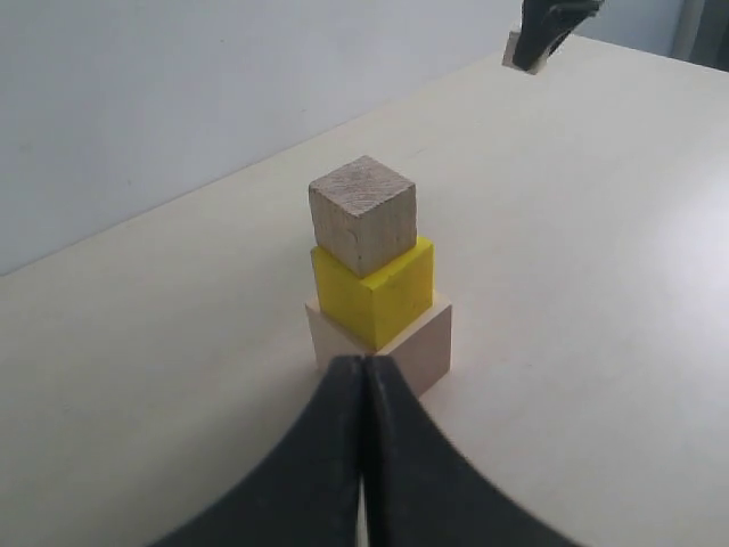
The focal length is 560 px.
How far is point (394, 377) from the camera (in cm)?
10.4
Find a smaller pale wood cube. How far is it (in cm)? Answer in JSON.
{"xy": [418, 350], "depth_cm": 41.2}
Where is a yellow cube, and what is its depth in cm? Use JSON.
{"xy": [378, 304], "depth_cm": 35.8}
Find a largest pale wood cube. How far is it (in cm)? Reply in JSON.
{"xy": [362, 202], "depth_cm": 33.2}
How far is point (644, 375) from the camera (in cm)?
44.6
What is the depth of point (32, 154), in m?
0.575
